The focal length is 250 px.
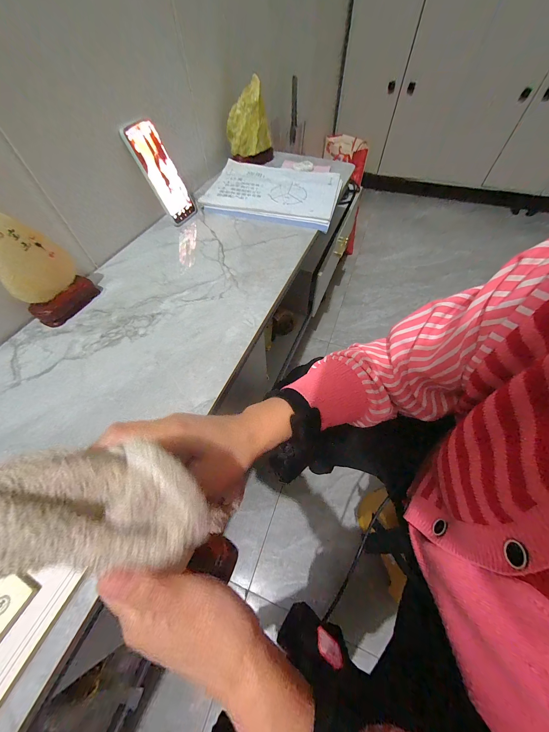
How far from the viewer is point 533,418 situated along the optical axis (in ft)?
0.57

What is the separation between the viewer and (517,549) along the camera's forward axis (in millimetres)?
179

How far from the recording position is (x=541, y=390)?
16.9 cm

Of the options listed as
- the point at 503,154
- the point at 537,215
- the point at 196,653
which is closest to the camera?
the point at 196,653

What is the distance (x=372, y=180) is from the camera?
1841 millimetres

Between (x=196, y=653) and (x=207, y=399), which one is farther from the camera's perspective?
(x=207, y=399)

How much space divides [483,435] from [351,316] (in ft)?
3.15

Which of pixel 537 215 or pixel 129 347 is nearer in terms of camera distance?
pixel 129 347

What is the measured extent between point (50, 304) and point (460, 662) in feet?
2.09

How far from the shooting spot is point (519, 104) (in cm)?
115.1

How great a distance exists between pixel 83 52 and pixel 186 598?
0.83 m

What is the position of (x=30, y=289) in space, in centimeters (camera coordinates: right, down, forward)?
(-34.1, -10.7, 34.7)

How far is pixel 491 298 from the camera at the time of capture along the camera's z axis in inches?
7.93

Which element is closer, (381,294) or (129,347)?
(129,347)

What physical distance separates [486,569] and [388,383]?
0.17 meters

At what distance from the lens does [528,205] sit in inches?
64.83

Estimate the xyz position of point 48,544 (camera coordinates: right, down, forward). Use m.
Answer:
(-0.096, 0.075, 0.105)

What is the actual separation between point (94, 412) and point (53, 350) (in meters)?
0.14

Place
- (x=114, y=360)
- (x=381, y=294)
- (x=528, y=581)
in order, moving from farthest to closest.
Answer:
(x=381, y=294) > (x=114, y=360) > (x=528, y=581)

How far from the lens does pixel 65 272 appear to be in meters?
0.38

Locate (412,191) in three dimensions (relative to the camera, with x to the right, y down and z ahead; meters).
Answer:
(1.126, -1.415, 2.026)

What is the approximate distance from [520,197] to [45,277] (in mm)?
2510

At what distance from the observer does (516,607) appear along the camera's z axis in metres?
0.18
